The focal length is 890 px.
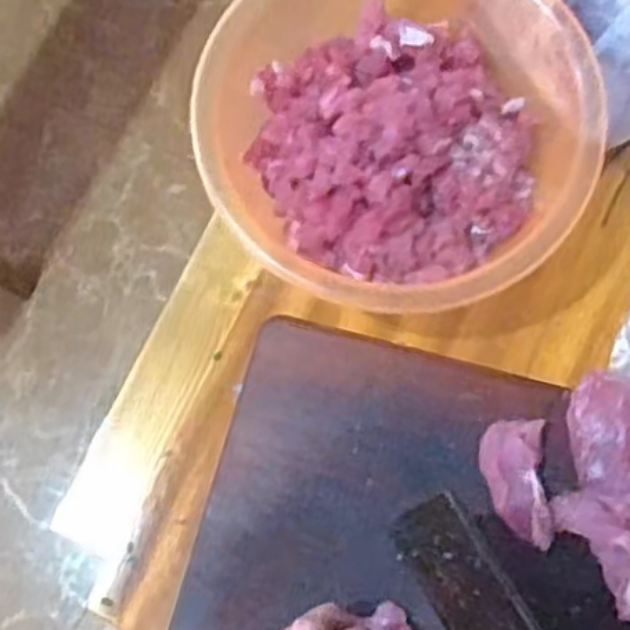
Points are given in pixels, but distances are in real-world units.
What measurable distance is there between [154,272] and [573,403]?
0.871 meters

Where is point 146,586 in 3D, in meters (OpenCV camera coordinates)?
(-0.102, 0.166, 0.547)

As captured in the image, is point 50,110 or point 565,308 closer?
point 565,308

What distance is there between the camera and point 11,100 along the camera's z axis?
136.5 cm

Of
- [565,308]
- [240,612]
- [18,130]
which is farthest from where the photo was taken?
[18,130]

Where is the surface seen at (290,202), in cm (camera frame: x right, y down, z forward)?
(-1.5, -7.2, 56.9)

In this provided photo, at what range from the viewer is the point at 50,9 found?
55.71 inches

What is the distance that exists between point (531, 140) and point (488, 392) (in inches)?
6.69

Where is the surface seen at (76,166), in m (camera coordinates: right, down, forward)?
(-0.351, -0.220, 1.341)

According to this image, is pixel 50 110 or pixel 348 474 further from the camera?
pixel 50 110

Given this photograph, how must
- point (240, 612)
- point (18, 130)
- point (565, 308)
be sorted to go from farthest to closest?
point (18, 130), point (565, 308), point (240, 612)

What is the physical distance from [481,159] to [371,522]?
0.234 meters

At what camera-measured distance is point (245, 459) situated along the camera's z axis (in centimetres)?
53.5

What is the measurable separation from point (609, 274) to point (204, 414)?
0.279 m

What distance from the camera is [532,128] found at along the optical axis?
22.69 inches

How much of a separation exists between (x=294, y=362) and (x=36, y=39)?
107.0 cm

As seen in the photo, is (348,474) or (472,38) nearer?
(348,474)

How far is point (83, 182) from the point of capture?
1.335 meters

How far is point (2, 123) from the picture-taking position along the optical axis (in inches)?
53.68

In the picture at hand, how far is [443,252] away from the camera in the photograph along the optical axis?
1.787 ft

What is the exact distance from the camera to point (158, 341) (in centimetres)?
87.6

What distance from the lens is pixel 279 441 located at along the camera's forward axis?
21.06 inches

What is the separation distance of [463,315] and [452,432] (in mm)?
88
